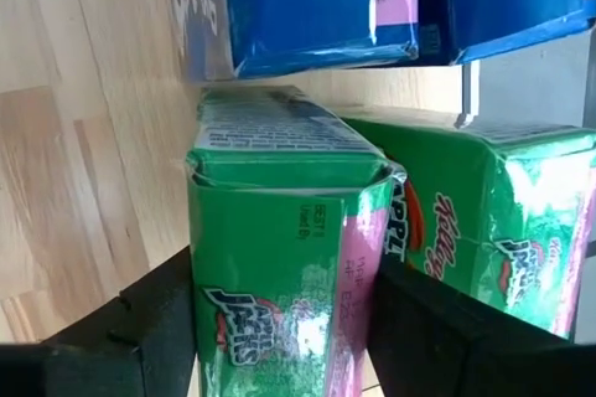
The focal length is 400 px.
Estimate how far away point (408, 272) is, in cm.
8.5
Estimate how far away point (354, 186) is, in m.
0.08
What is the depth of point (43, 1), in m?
0.21
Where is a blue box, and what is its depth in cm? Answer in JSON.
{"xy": [273, 21], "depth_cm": 7.9}
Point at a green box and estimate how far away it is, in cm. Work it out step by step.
Pixel: (291, 179)
Endpoints: (191, 249), (381, 249)
Size in the image = 381 - 191 = 190 px
True size ≈ 3.8 cm
Depth = focal length × true size / size in the image = 400 × 3.8 / 190 = 8.0 cm
